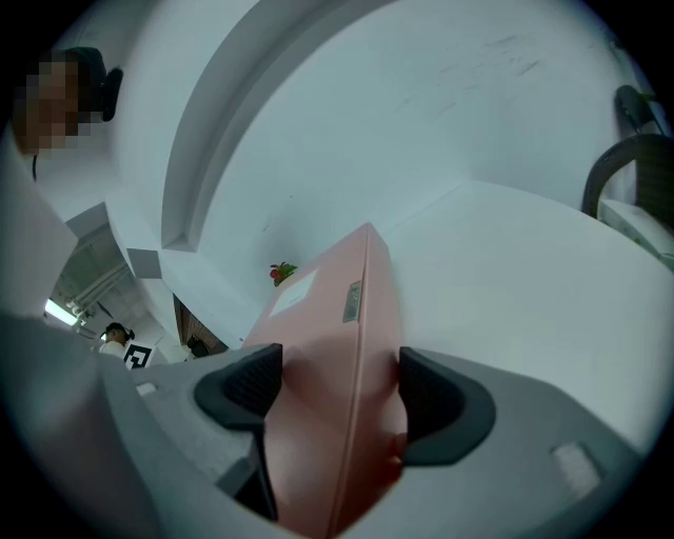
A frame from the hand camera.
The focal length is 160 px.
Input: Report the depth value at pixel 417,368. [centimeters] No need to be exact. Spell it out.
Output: six centimetres
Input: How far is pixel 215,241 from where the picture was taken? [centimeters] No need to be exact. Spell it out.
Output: seventy-three centimetres
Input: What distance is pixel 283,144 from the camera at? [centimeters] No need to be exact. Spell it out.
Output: forty-one centimetres
